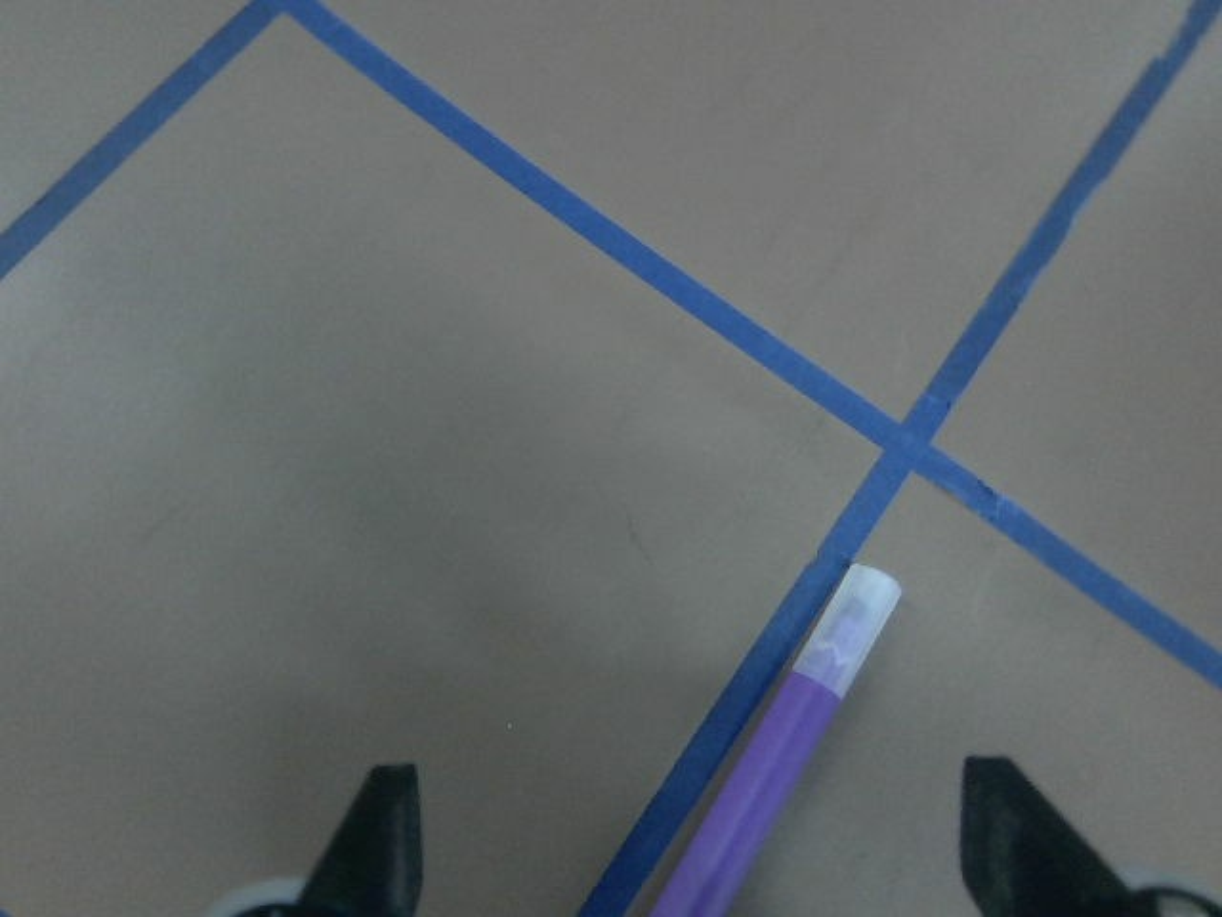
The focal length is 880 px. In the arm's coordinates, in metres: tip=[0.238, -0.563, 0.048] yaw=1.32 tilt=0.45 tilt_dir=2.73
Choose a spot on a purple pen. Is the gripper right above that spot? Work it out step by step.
Purple pen: pixel (715, 864)
Spot straight below the gripper: (648, 776)
Error right in the picture ≈ 0.015 m
Error up in the picture ≈ -0.020 m
Picture right, in the arm's axes = (cos(yaw), sin(yaw)) = (cos(1.32), sin(1.32)) = (0.248, 0.969)
Picture up, in the arm's axes = (-sin(yaw), cos(yaw)) = (-0.969, 0.248)
Move = error right * picture right + error up * picture up = 0.015 * (0.248, 0.969) + (-0.020) * (-0.969, 0.248) = (0.023, 0.010) m
New position = tip + move = (0.238, -0.563) + (0.023, 0.010) = (0.261, -0.553) m
Length of the move = sqrt(0.023^2 + 0.010^2) = 0.025 m
Lined up (within 0.02 m)? 0.025 >= 0.02, so no
